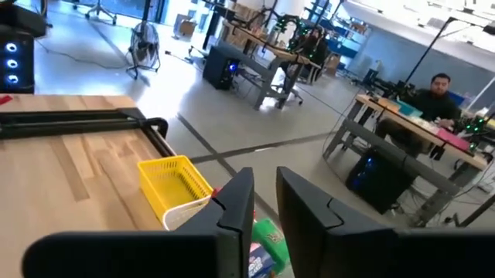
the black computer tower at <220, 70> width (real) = 18in
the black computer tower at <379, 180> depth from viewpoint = 96in
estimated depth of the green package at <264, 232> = 15in
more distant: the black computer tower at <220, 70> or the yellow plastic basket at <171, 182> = The black computer tower
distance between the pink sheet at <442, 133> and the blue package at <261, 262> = 108in
